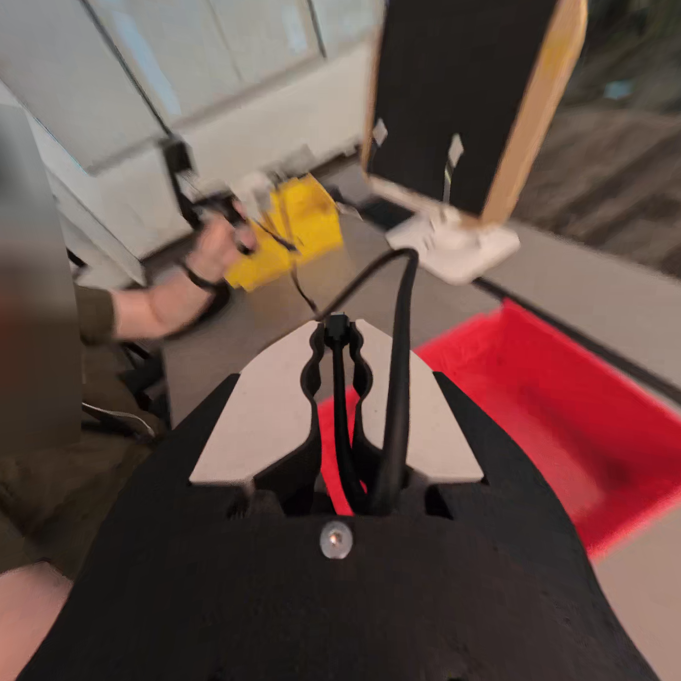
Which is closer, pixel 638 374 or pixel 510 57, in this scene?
pixel 510 57

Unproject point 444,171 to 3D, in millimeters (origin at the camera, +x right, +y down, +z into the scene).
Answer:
(150, -242, 410)

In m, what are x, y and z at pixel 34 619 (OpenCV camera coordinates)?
(-0.270, 0.246, 0.252)

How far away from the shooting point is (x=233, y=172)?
270.4 cm

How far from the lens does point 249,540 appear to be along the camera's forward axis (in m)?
0.050

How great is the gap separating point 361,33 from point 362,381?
3788mm

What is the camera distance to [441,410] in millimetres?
81

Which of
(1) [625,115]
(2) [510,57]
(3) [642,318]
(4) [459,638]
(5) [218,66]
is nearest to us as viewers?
(4) [459,638]

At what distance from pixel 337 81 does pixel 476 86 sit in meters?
3.166

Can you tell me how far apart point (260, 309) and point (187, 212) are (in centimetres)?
22.8

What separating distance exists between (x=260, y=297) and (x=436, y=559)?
25.97 inches

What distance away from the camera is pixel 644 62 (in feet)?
7.865

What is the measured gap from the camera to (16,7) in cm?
174.8

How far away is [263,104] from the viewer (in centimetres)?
251.8

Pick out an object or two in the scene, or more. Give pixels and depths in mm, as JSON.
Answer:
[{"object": "plug", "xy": [337, 328], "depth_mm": 142}]

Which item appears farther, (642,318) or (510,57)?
(642,318)

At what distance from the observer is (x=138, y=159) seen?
234.2 centimetres

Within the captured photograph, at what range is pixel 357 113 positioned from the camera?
9.597 ft
